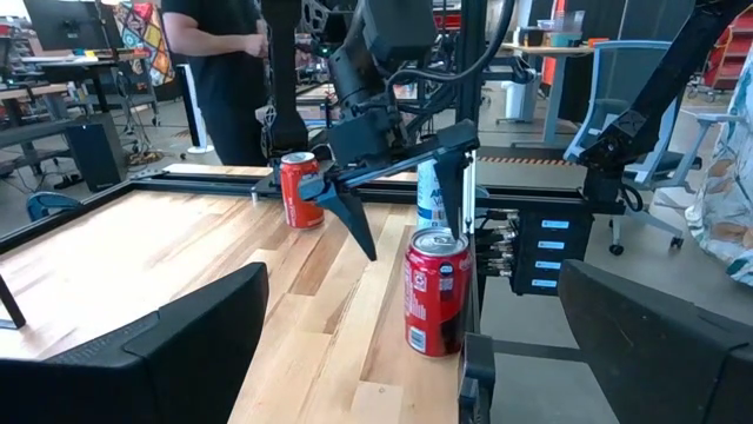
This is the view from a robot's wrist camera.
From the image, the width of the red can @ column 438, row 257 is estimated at 0.057 m.
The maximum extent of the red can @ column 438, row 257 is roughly 0.133 m.
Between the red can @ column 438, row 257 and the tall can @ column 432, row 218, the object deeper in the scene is the tall can.
